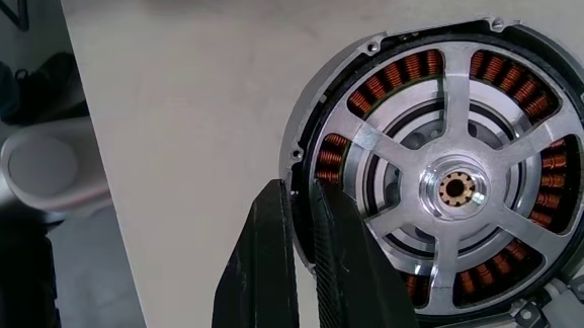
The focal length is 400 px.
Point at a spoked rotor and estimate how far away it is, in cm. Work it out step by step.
Pixel: (452, 186)
Opposite edges: (418, 31), (459, 316)
Span in pixels = √((459 − 418)² + (316 − 31)²) = 288 px
Physical span ≈ 6.9 cm
Distance from the camera = focal length × physical span / span in pixels = 400 × 6.9 / 288 = 9.6 cm
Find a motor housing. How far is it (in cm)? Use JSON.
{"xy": [341, 107], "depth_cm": 9.4}
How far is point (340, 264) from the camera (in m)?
0.07
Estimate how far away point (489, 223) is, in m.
0.09
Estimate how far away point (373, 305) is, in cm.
6.2
